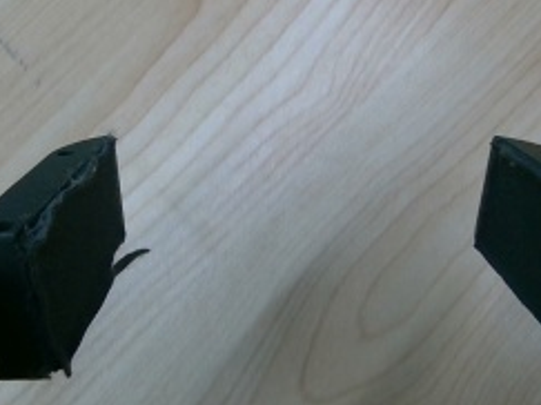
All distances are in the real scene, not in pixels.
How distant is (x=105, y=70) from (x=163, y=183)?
0.180ft

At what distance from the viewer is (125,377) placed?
13.8 centimetres

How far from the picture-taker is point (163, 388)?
0.134 meters

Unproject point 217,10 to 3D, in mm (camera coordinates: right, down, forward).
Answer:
(-19, -70, 172)

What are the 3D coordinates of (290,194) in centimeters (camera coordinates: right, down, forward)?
(0.6, -0.2, 14.3)

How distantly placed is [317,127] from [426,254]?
1.94 inches

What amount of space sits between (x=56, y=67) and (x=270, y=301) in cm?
12.3

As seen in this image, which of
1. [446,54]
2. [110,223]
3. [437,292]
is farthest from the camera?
[446,54]

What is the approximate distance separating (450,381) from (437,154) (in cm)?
6.0

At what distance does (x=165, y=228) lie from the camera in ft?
0.490

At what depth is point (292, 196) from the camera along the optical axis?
0.143 metres

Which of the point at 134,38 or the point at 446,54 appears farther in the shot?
the point at 134,38

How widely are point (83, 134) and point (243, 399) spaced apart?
104 millimetres

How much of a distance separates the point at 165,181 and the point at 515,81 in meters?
0.109

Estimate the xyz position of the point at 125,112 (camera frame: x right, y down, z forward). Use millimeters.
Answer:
(-51, -32, 167)

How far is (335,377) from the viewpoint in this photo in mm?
125

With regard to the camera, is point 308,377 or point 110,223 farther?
point 308,377

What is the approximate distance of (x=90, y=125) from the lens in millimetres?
169

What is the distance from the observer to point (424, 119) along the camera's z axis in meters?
0.141

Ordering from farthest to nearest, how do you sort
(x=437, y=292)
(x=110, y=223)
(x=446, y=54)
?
(x=446, y=54) → (x=437, y=292) → (x=110, y=223)

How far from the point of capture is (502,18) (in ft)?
0.474

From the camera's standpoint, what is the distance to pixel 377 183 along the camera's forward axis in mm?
138

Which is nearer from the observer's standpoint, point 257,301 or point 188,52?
point 257,301
